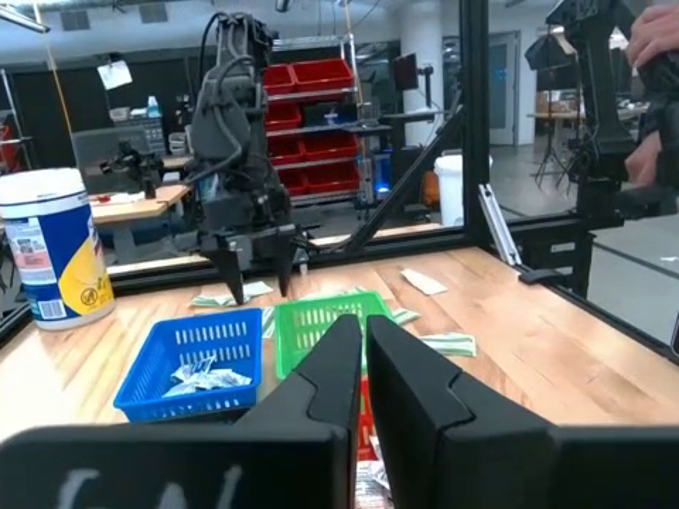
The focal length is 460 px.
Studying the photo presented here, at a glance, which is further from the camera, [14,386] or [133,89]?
[133,89]

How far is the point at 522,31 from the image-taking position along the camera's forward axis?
12.286 feet

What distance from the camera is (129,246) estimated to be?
1.840m

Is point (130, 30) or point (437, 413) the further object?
point (130, 30)

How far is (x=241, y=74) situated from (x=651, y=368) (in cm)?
51.7

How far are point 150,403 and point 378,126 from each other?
3.135m

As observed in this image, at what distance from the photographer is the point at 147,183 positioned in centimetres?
199.5

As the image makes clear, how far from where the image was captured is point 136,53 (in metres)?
3.425

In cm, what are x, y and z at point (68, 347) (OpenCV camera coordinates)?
(-33.2, 11.4, 54.6)

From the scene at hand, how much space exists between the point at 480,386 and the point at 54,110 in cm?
398.6

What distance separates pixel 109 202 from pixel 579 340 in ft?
6.060

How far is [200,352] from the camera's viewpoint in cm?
47.0

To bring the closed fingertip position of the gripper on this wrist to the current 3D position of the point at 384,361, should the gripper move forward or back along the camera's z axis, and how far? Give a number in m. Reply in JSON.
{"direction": "back", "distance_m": 0.022}

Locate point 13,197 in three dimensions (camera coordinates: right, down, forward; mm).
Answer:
(-387, -68, 527)

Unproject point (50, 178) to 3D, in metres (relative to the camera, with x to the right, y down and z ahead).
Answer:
(-0.360, -0.094, 0.554)

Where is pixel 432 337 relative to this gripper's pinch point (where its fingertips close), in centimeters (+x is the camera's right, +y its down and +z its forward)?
(9.3, 6.9, 38.7)

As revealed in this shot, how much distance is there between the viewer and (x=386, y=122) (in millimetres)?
3321

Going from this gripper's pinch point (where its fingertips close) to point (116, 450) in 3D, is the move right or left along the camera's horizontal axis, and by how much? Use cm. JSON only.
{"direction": "left", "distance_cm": 2.3}

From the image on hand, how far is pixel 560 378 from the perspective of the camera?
414 mm

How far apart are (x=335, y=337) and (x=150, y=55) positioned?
397.7cm

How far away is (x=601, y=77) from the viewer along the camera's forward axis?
26.91 inches

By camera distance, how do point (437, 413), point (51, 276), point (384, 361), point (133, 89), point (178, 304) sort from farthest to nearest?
point (133, 89) → point (178, 304) → point (51, 276) → point (384, 361) → point (437, 413)

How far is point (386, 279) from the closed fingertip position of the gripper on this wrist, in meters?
0.570

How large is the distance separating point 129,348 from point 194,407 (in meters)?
0.243

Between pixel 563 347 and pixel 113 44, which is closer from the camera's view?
pixel 563 347

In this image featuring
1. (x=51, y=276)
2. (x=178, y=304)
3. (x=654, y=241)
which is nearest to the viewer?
(x=51, y=276)

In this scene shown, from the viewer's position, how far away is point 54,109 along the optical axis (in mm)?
3274
